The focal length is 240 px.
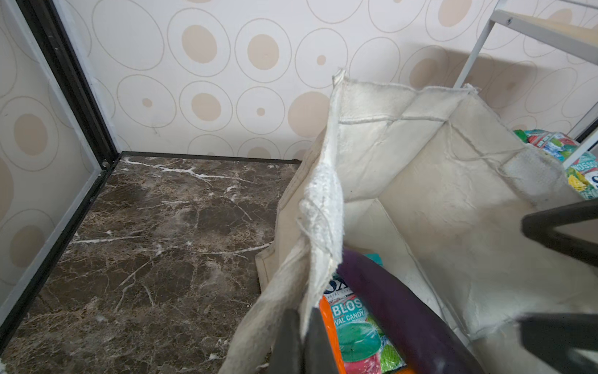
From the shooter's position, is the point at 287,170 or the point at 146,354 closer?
the point at 146,354

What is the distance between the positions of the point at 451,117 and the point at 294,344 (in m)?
0.237

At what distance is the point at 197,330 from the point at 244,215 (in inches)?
7.28

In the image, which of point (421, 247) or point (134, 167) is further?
point (134, 167)

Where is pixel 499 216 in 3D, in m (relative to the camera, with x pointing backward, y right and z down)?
(-0.214, 0.177, 0.024)

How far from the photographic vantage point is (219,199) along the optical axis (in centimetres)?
46.9

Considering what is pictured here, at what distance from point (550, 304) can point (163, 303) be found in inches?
16.23

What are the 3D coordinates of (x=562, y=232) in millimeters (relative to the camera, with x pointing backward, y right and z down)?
(-163, 178, 29)

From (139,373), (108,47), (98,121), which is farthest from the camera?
(98,121)

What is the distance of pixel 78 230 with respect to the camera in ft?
1.261

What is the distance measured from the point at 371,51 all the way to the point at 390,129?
33.5 centimetres

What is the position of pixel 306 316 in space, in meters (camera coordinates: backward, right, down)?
(-0.081, 0.002, 0.040)

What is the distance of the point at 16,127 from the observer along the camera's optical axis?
13.80 inches

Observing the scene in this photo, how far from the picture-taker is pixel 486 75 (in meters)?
0.530

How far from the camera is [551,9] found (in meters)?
0.453

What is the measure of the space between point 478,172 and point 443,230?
6.4cm

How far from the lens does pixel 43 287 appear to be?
32.4 cm

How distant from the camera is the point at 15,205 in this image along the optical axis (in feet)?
1.152

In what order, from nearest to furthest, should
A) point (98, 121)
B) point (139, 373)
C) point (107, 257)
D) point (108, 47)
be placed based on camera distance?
point (139, 373) < point (107, 257) < point (108, 47) < point (98, 121)

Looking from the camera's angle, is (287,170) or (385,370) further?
(287,170)

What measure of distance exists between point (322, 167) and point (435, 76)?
54.1 cm

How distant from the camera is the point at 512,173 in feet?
0.669

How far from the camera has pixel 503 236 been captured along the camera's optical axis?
21.3 cm
